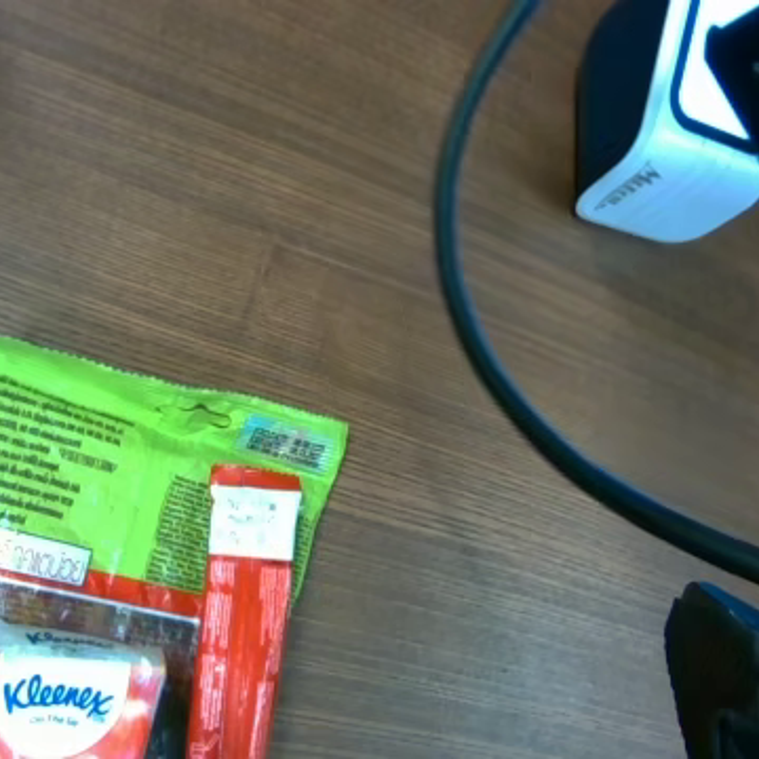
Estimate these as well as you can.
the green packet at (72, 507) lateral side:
left
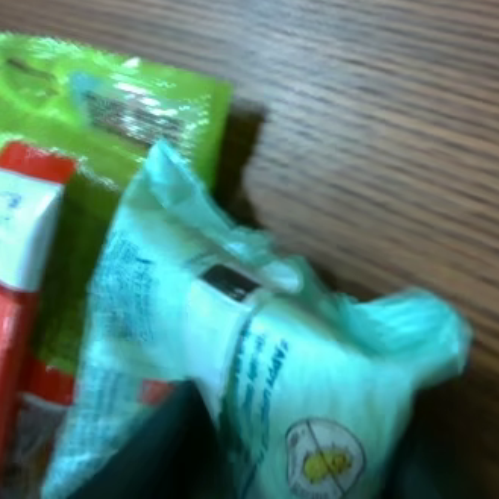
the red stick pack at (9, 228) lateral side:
left
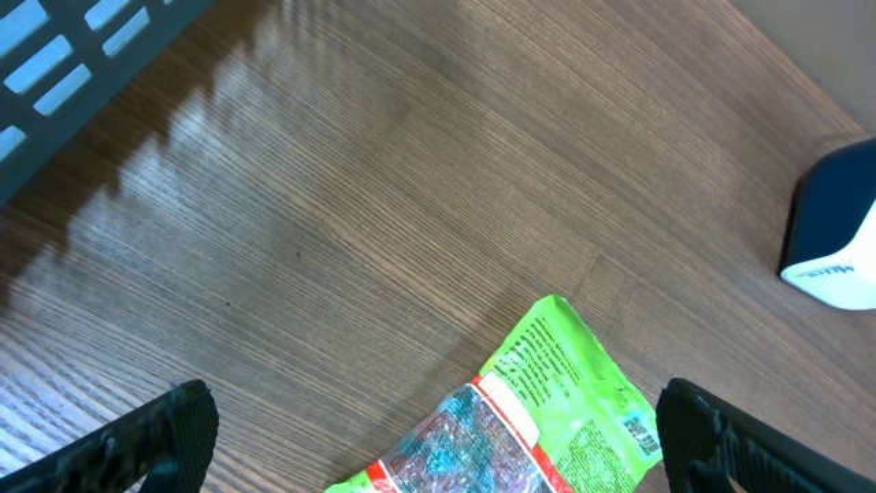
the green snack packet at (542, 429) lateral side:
right
